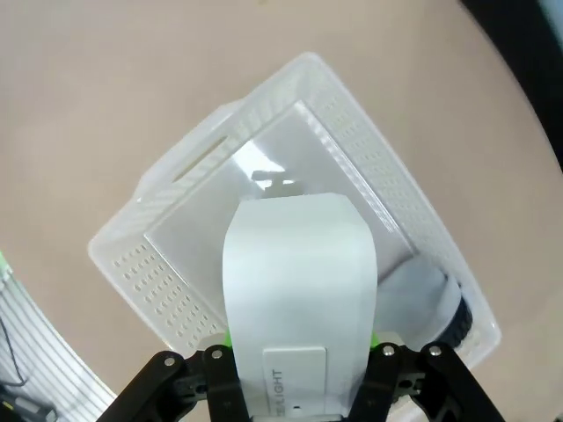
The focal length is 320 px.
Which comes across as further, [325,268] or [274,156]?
[274,156]

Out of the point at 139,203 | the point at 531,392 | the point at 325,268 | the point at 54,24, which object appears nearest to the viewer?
the point at 325,268

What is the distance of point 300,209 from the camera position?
0.110 meters

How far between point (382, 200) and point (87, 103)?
30.1 cm

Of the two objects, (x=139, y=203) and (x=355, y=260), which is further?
(x=139, y=203)

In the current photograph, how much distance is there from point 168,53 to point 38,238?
0.240m

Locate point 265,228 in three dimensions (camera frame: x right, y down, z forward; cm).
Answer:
(-0.5, 0.3, 9.5)

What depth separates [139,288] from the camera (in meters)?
0.223

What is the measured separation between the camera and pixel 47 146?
0.264 m

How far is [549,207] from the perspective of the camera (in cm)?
29.1

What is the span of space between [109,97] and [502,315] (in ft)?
1.612

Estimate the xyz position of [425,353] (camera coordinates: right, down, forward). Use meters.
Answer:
(0.050, 0.047, 0.096)

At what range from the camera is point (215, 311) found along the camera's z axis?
28.7 centimetres

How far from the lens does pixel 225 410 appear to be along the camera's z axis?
7.5cm

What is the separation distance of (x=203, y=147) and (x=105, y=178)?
0.134m

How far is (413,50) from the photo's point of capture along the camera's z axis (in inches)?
10.49

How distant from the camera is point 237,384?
8.6cm
